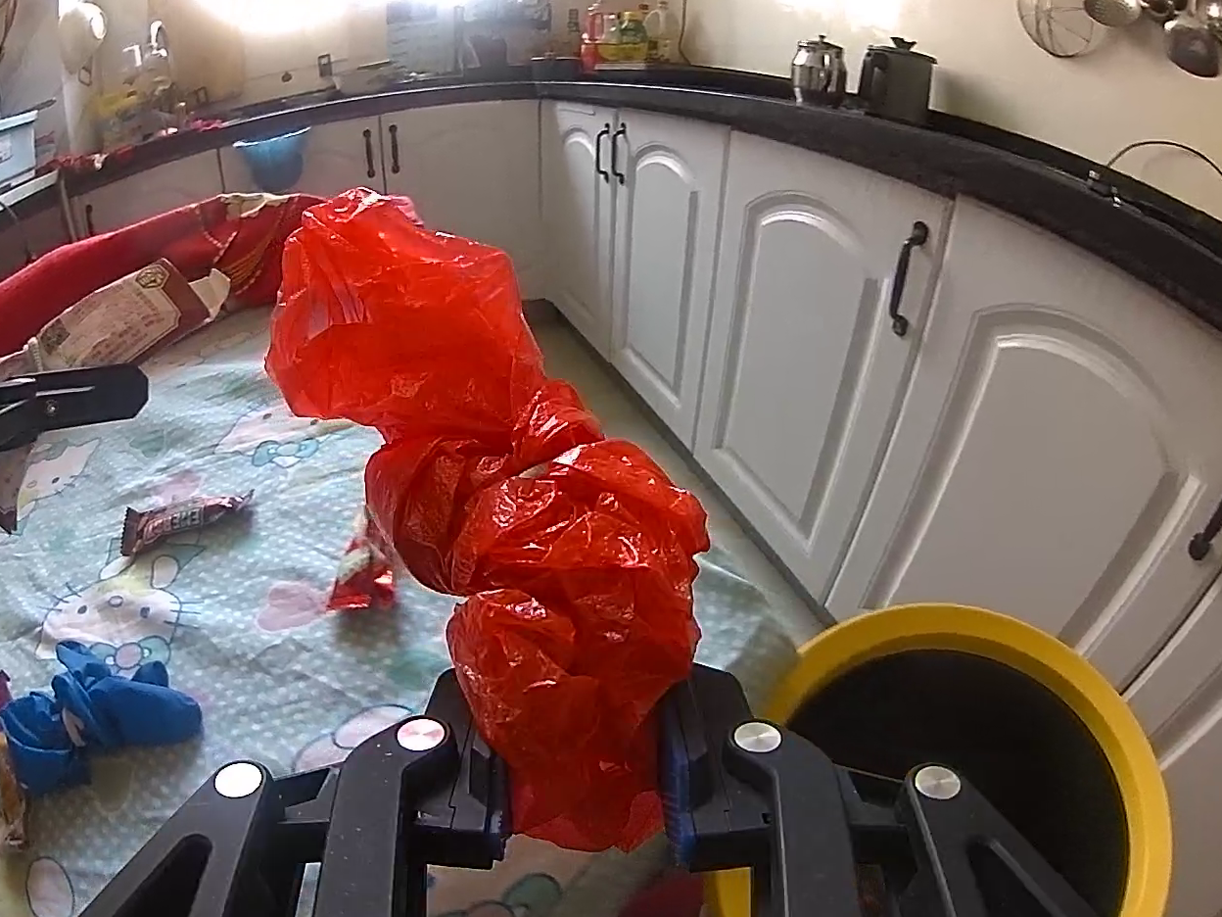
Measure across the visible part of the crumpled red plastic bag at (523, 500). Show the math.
Physical span ~ 4.9 cm
Opposite edges: (402, 566), (630, 443)
Span in pixels = sqrt((630 - 402)**2 + (566 - 443)**2) = 259 px
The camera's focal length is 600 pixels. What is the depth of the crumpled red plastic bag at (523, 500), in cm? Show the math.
Depth = focal length * physical span / span in pixels = 600 * 4.9 / 259 = 11.4 cm
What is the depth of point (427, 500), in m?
0.106
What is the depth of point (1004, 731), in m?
0.286
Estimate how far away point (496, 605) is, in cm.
8.4
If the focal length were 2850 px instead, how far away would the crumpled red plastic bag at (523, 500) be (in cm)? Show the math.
Depth = focal length * physical span / span in pixels = 2850 * 4.9 / 259 = 53.9 cm
